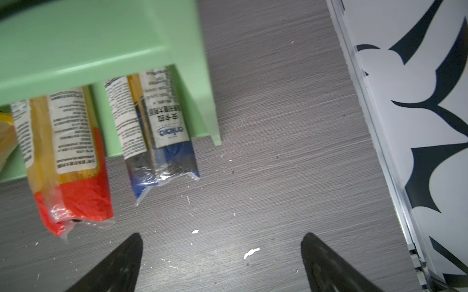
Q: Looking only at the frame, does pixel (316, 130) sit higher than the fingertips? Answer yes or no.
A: Yes.
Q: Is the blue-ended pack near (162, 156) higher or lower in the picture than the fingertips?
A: Higher.
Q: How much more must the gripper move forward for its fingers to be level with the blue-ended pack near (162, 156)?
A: 0.096 meters.
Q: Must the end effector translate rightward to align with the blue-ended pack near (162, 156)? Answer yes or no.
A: No.
